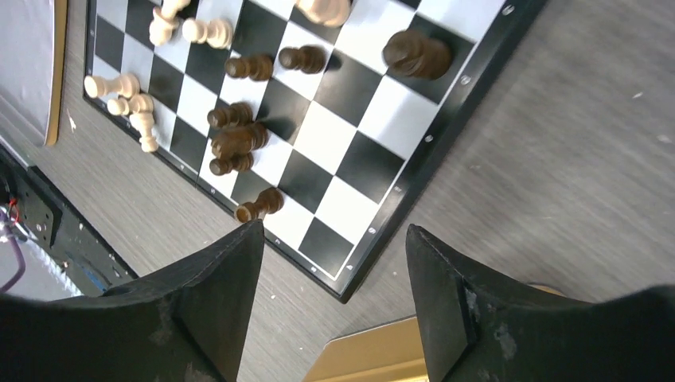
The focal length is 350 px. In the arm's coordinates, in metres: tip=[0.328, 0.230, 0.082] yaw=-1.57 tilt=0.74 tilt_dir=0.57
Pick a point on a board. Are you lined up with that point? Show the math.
Board: at (364, 125)
Where the gripper would land if lowered straight down: (376, 198)
Offset right in the picture: about -0.008 m
Offset up in the picture: about 0.041 m
Picture right, in the arm's axes = (cos(yaw), sin(yaw)) = (cos(-1.57), sin(-1.57)) = (0.001, -1.000)
Picture up, in the arm's axes = (-sin(yaw), cos(yaw)) = (1.000, 0.001)
Move = offset right * picture right + offset up * picture up = -0.008 * (0.001, -1.000) + 0.041 * (1.000, 0.001) = (0.041, 0.008) m
Goal = tip + move = (0.328, 0.230) + (0.041, 0.008) = (0.369, 0.238) m
Length of the move = sqrt(0.041^2 + 0.008^2) = 0.042 m
Lined up (within 0.02 m)? 0.042 >= 0.02, so no
